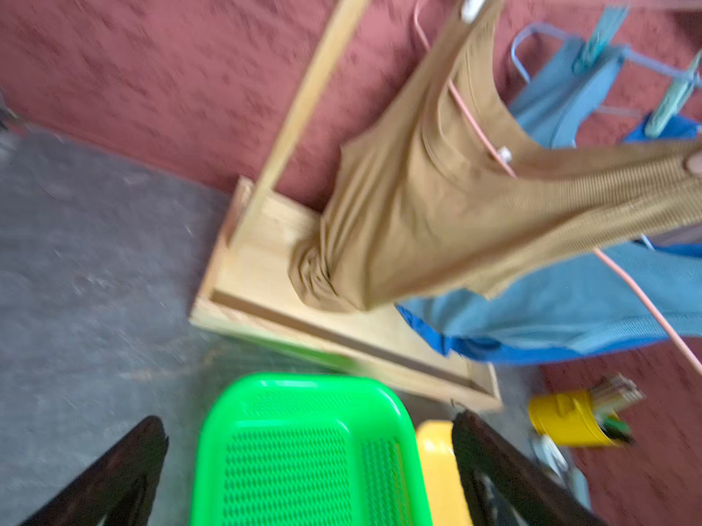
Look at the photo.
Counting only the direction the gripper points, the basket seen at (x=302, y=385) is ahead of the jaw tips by 18 centimetres.
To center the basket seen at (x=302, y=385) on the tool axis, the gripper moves 1 centimetre left and 19 centimetres down.
